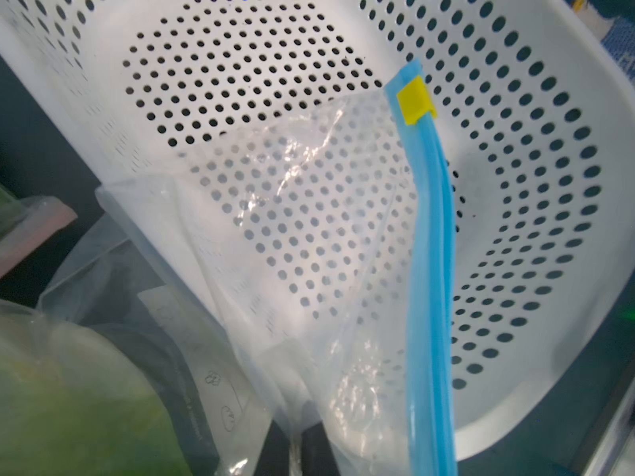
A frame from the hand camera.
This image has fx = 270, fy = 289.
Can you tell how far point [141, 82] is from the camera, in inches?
about 7.3 in
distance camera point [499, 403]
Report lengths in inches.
about 5.2 in
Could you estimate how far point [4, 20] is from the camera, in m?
about 0.107 m
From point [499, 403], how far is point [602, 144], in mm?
about 151 mm
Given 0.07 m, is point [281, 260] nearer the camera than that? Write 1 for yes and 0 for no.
0
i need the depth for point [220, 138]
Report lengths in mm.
about 189 mm
